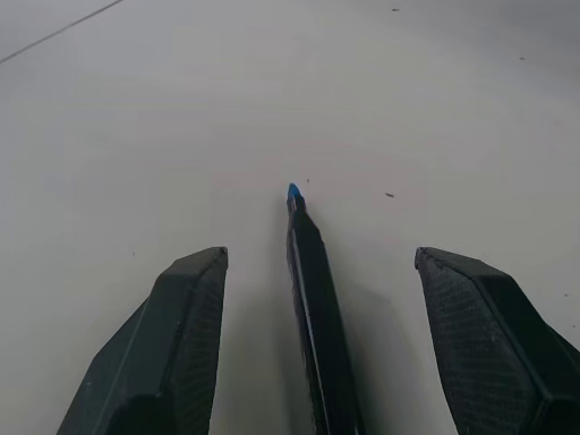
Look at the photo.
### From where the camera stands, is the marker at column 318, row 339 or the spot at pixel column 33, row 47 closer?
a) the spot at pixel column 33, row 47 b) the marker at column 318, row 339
b

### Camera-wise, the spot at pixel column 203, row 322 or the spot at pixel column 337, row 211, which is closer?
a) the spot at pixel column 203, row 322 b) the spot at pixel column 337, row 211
a

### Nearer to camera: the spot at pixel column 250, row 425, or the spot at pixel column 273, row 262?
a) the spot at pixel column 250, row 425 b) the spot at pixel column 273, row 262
a

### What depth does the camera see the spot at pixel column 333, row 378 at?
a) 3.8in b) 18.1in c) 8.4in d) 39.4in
a

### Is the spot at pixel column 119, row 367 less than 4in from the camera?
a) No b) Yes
b

